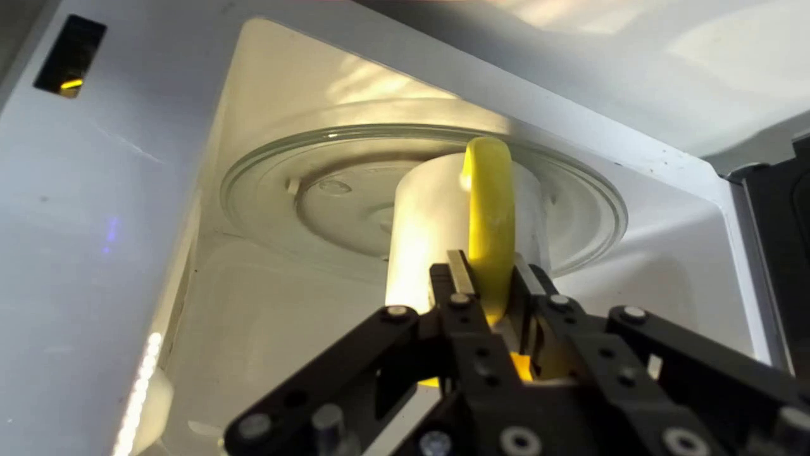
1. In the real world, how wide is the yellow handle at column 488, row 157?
Approximately 0.6 inches
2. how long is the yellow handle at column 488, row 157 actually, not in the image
Approximately 2.9 inches
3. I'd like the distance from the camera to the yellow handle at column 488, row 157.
Approximately 6.6 inches
